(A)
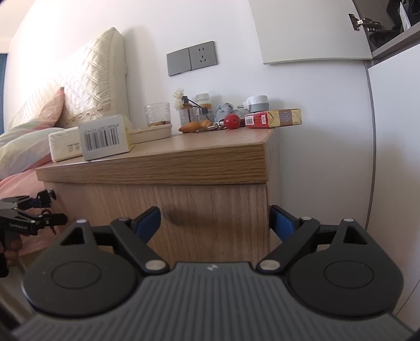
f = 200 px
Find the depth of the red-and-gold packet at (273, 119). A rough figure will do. ~226 mm.
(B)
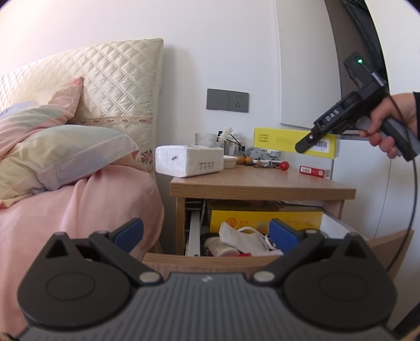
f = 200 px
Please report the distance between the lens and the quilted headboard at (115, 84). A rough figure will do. ~550 mm.
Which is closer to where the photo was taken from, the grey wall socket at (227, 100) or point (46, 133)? Point (46, 133).
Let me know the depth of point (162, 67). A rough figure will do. ~681 mm.
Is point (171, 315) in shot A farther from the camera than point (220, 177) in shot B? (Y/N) N.
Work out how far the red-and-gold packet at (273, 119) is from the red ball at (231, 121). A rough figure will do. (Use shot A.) ~127 mm.
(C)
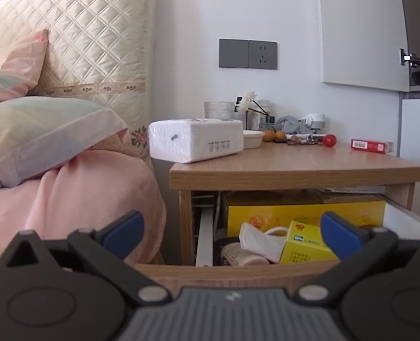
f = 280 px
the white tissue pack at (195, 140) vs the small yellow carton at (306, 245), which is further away The white tissue pack.
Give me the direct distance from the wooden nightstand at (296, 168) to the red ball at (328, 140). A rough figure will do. ~261 mm.
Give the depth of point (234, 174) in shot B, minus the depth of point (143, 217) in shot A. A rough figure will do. 322 mm.
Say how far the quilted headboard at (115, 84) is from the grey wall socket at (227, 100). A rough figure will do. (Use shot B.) ~429 mm.
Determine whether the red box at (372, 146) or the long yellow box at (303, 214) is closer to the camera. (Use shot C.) The long yellow box.
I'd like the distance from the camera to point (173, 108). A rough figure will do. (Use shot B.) ~716 mm.
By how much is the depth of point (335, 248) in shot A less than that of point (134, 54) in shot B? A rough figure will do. 493 mm.
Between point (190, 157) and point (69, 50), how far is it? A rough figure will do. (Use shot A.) ~1173 mm.
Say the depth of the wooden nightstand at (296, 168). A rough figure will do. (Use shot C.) ~340 mm.
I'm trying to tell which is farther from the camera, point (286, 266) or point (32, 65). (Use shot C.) Point (32, 65).
